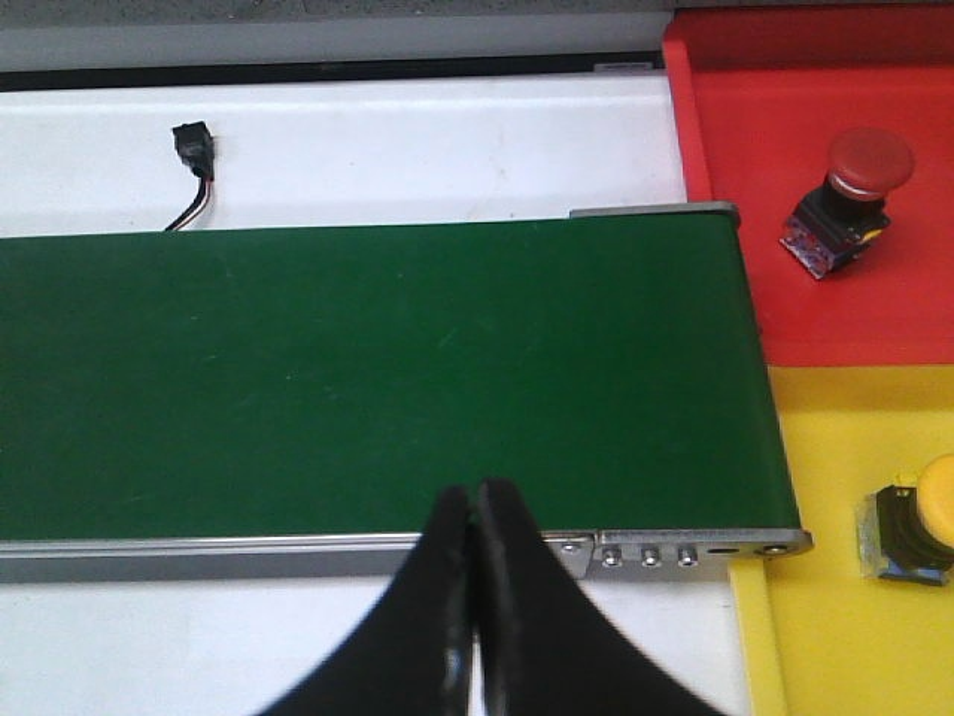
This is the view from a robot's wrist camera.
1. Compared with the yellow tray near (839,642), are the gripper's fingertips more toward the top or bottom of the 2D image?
Top.
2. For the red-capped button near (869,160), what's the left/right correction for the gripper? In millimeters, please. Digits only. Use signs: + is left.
-180
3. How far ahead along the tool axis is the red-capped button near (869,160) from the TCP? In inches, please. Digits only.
10.1
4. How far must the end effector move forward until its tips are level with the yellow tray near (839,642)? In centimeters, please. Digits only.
15.3
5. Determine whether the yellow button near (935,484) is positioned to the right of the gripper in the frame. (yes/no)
Yes.
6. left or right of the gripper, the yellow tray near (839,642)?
right
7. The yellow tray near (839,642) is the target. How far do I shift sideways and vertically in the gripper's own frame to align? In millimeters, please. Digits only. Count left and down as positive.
-152, 159
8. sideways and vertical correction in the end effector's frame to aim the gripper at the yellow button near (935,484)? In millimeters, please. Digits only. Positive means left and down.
-166, 74
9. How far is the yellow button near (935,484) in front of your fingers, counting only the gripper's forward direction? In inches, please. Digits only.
5.5
